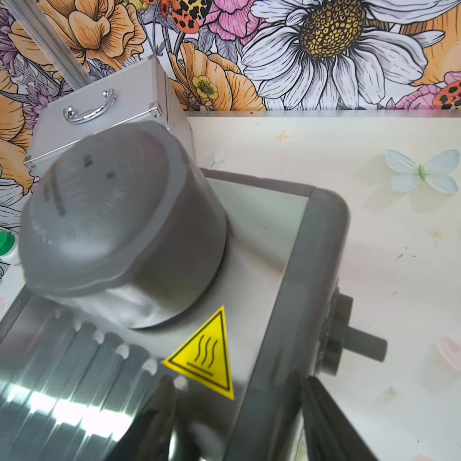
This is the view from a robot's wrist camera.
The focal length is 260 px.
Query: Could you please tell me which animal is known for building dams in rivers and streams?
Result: The beaver is known for building dams.
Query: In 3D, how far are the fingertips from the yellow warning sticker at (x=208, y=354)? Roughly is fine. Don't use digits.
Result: Two centimetres.
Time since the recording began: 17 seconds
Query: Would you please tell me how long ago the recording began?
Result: The recording began 17 seconds ago.
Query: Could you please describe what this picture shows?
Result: A grey metallic appliance with a large rounded grey part on top sits on a pale surface, with a silver case behind it and a colourful floral pattern in the background.
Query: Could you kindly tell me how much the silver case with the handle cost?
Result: I'm sorry, but I can't tell its price from the photo.
